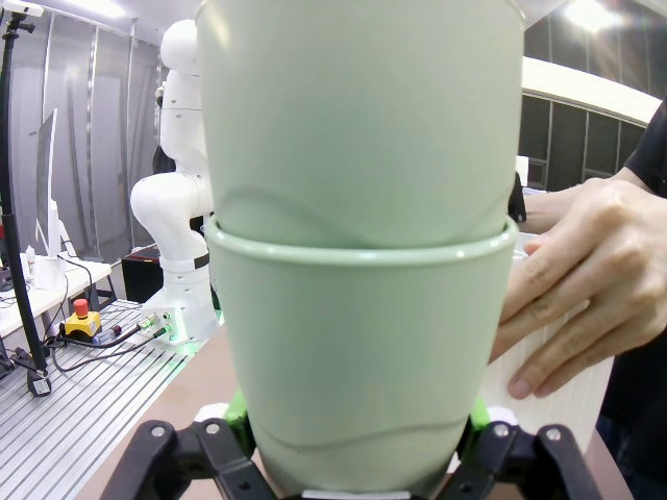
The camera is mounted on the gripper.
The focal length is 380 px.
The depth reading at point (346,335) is 6cm.
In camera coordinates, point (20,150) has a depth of 218cm.
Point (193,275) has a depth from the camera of 83cm.
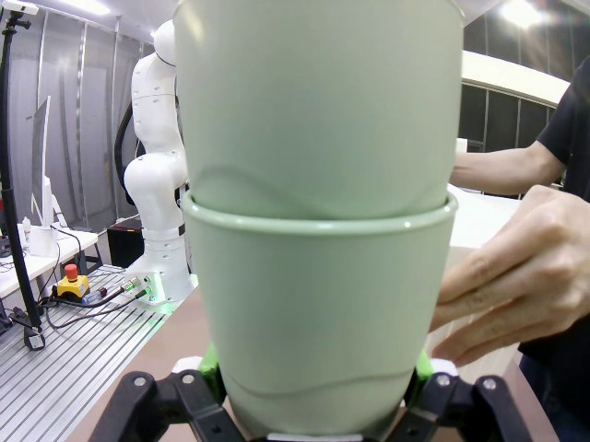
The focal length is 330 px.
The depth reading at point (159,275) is 83cm.
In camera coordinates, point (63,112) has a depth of 270cm.
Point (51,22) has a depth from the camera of 211cm.
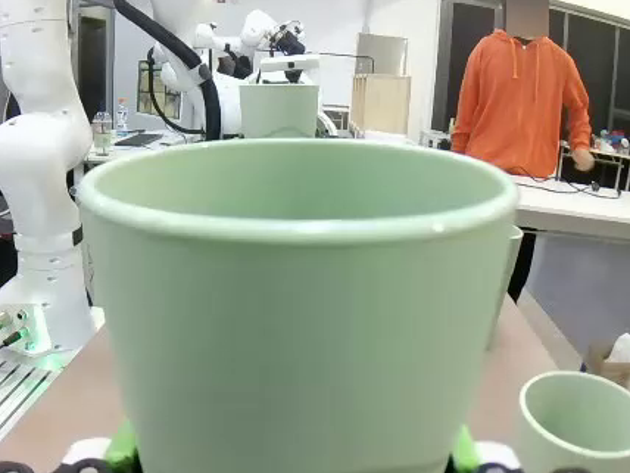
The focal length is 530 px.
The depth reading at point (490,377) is 62cm.
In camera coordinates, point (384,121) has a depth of 231cm.
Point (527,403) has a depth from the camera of 30cm.
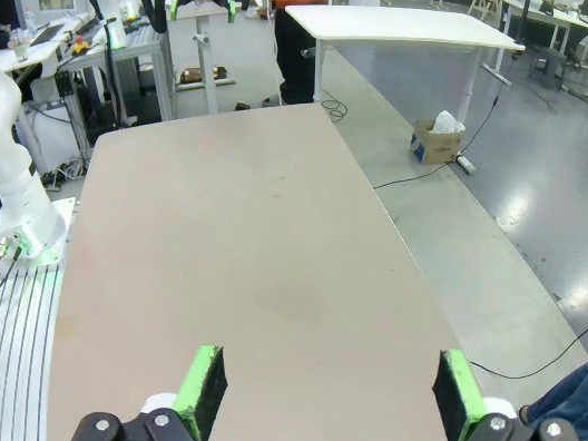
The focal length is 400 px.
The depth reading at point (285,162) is 87cm.
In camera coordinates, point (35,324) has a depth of 70cm.
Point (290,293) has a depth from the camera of 61cm.
